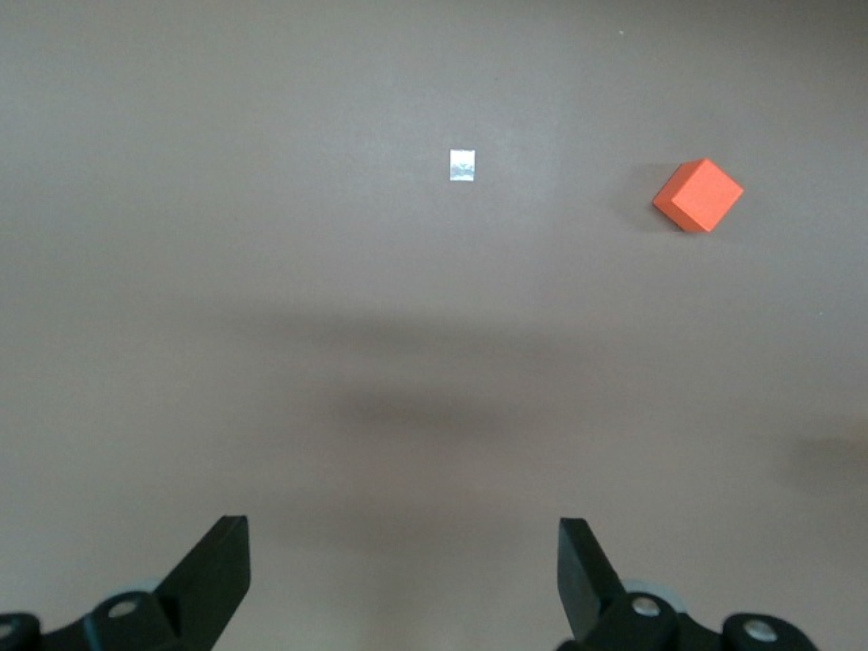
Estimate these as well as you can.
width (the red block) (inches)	2
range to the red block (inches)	19
